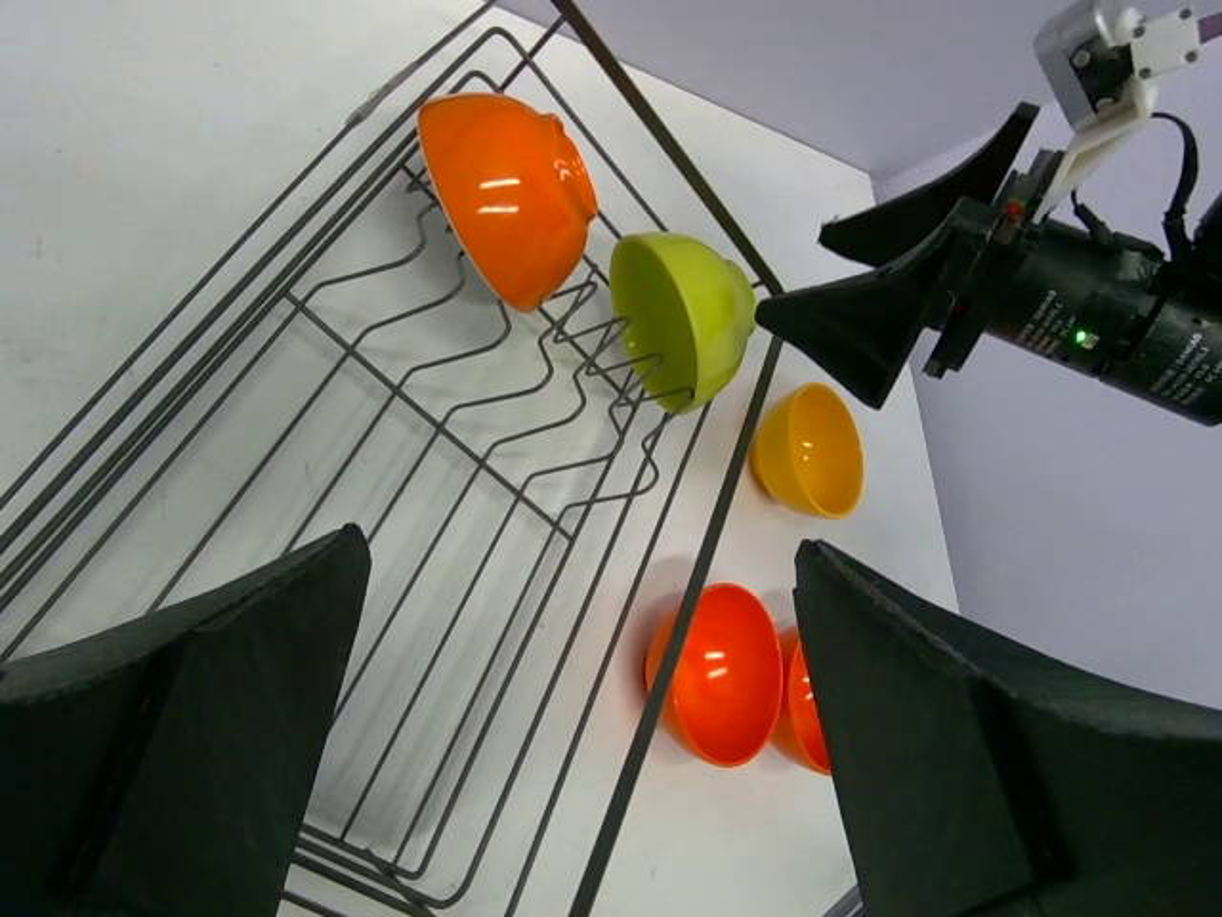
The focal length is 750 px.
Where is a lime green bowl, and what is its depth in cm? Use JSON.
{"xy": [684, 300], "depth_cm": 40.5}
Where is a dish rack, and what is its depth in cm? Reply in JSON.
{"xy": [329, 383], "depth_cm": 38.0}
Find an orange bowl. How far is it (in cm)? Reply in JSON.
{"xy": [510, 180], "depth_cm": 34.4}
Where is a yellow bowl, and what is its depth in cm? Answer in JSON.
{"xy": [812, 425], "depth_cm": 64.1}
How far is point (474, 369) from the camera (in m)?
0.443
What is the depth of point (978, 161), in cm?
36.7
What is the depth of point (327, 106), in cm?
40.7
